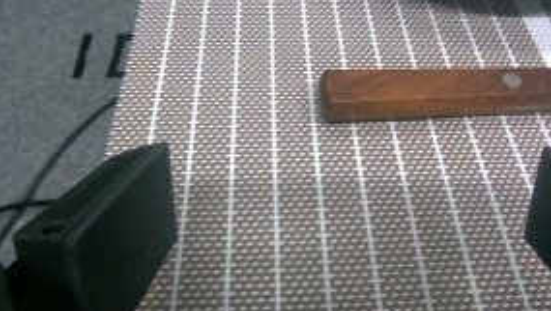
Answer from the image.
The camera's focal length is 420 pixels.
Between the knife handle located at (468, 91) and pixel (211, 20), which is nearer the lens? The knife handle located at (468, 91).
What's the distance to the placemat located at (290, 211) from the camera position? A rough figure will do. 12 centimeters.
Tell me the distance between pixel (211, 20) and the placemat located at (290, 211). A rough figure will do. 9 centimeters.
